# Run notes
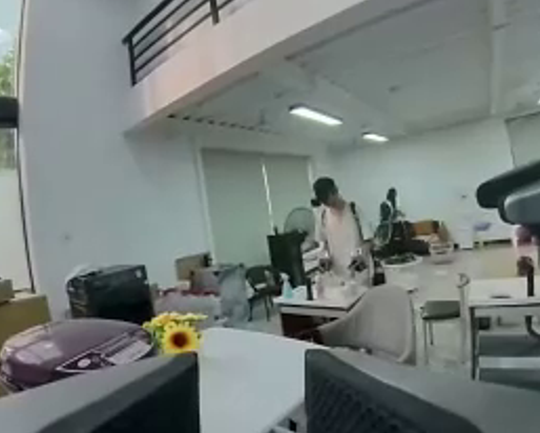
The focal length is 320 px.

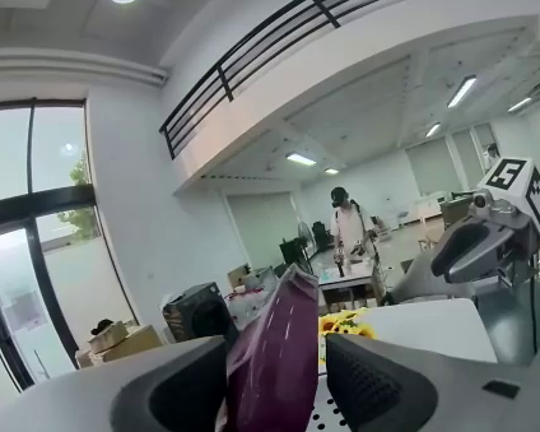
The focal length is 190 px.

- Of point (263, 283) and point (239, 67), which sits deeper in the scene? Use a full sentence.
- Of point (263, 283) and point (239, 67), the more remote from the camera is point (263, 283).
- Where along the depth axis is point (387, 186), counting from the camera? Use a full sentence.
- From the lens, point (387, 186) is about 574 cm away.
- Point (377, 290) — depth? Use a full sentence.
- Seen from the camera, point (377, 290) lies at a depth of 177 cm.
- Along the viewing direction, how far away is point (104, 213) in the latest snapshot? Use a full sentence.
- The distance from the camera to point (104, 213) in the latest snapshot is 222 cm.
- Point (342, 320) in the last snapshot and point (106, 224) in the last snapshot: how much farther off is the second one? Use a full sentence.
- Relative to the camera, point (106, 224) in the last snapshot is deeper than point (342, 320) in the last snapshot by 171 cm.
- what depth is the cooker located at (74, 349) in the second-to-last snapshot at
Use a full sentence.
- The camera depth at the cooker located at (74, 349) in the second-to-last snapshot is 50 cm.
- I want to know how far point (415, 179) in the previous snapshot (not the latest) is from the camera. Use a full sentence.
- Point (415, 179) in the previous snapshot (not the latest) lies at roughly 634 cm from the camera.
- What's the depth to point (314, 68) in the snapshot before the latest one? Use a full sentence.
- The distance between the lens and point (314, 68) in the snapshot before the latest one is 327 cm.
